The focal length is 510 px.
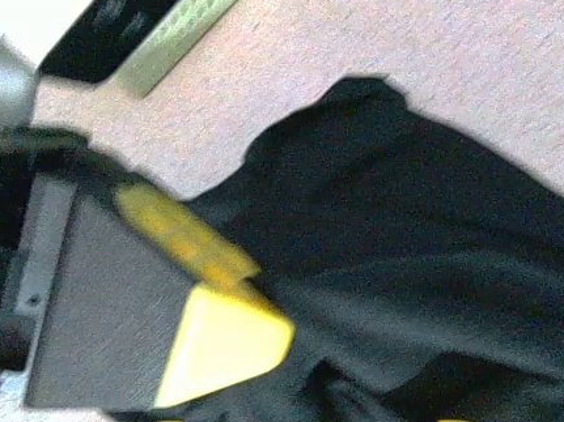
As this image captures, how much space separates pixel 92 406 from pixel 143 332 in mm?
25

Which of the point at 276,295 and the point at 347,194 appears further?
the point at 347,194

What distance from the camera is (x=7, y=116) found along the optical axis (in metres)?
0.15

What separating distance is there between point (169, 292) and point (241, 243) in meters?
0.24

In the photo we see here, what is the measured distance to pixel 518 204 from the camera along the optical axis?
32.1 centimetres

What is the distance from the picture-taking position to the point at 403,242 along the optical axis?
332 millimetres

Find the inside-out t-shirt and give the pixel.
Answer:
[471,293]

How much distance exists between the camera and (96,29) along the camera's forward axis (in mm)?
129

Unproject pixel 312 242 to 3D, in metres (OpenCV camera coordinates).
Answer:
(0.021, 0.022, 0.353)

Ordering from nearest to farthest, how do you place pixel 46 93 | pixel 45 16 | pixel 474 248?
1. pixel 45 16
2. pixel 474 248
3. pixel 46 93

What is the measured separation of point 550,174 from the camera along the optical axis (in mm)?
342

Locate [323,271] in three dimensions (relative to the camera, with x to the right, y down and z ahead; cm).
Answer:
(2.8, 4.1, 34.2)

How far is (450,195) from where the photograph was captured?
33.9 centimetres

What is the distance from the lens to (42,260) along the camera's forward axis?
0.13 m

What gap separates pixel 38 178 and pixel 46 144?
0.02 meters

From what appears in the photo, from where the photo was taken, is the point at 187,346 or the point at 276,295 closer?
the point at 187,346

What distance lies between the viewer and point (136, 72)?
50.8cm
